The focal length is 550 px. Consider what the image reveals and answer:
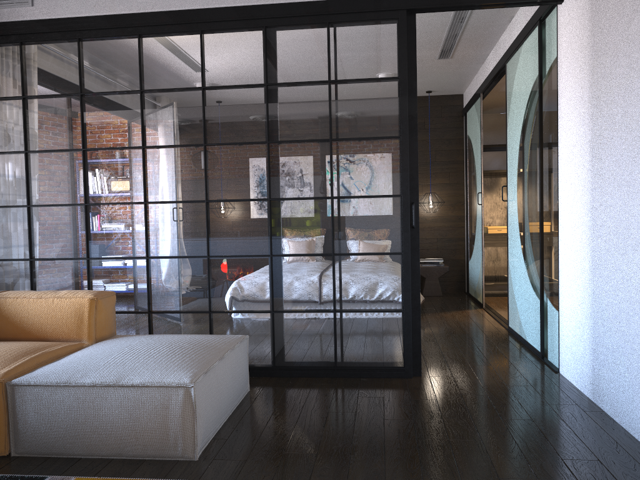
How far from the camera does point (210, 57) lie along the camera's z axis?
3677 millimetres

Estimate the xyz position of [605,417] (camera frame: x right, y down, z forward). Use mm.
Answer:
(1463, 890, 2842)

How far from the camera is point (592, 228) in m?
3.05

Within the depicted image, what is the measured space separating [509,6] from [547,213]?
1417 mm

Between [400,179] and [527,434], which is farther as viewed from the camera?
[400,179]

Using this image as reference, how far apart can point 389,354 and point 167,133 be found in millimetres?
2087

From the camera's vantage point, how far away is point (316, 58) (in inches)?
142

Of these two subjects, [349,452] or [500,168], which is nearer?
[349,452]

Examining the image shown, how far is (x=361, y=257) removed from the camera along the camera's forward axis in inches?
143

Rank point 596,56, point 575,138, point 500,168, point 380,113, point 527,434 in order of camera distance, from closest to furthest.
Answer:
point 527,434 < point 596,56 < point 575,138 < point 380,113 < point 500,168

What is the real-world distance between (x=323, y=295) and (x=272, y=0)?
1.94 metres

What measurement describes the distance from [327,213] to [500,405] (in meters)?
1.56

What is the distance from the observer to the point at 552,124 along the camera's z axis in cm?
378

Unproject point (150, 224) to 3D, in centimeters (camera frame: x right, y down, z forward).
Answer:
(-116, -13, 377)

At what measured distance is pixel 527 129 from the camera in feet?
14.1

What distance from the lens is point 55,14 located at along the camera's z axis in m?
3.75

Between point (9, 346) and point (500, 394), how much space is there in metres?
2.73

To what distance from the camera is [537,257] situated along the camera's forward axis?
4078mm

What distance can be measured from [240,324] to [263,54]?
180cm

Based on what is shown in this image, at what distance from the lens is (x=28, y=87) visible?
383 cm

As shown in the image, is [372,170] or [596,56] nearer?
[596,56]

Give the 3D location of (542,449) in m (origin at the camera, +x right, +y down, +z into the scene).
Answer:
(0.99, 0.92, 2.47)

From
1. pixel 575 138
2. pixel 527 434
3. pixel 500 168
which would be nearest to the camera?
pixel 527 434
